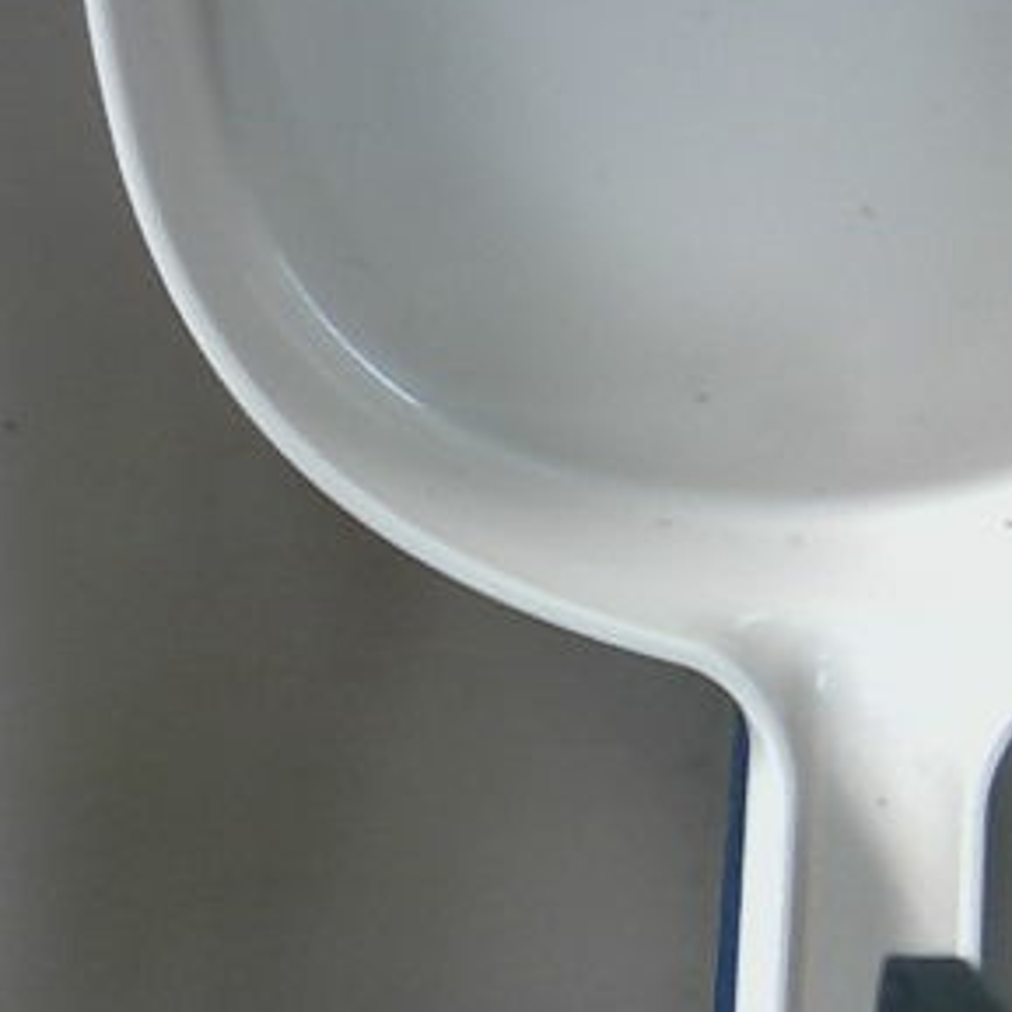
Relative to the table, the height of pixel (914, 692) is 1.5 inches.
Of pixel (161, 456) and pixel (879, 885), pixel (879, 885) is higher.
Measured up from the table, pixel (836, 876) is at 2.1 inches.
